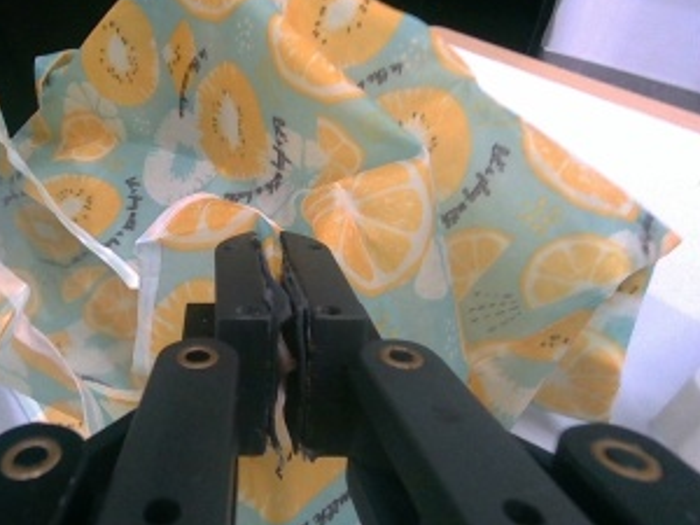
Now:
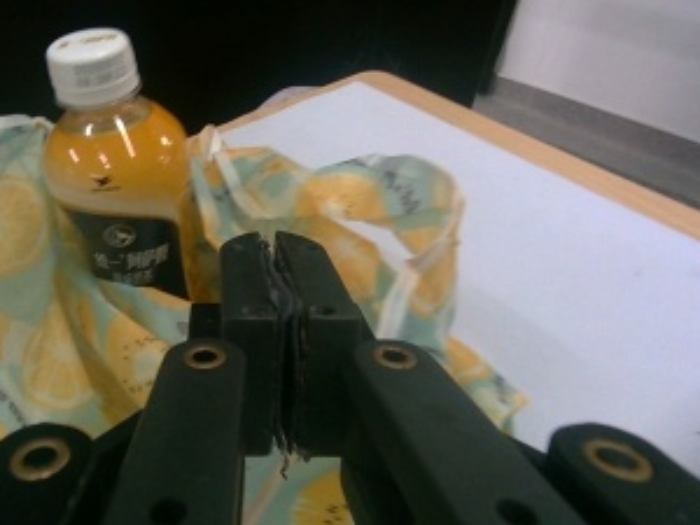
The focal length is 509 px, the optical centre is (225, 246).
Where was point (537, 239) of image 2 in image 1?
[599, 157]
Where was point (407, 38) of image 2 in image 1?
[452, 10]
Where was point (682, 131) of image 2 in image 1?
out of view
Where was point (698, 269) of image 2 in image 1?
out of view
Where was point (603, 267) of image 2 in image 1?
[665, 179]
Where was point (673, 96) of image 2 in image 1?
out of view
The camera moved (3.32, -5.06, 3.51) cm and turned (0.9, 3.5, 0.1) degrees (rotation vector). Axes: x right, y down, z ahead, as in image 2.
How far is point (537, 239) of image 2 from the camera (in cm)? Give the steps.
In image 1: (599, 157)
Lens distortion: small
With the camera's turn undone = (599, 157) rotated by (-0.9, -3.5, -0.1) degrees = (552, 168)
Disparity in y = 168 - 239 = -71 px
Pixels from centre = 168 - 246 = -78 px
Depth = (focal length · move down - pixels from centre · move ahead) / disparity = (509 · (-5.06) - (-78) · 3.51) / (-71) = (-2575.54 - (-273.78)) / (-71) = -2301.76 / (-71) = 32.4 cm
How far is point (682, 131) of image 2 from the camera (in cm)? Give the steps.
In image 1: out of view, so can't triangulate
Depth ≈ 135.7 cm
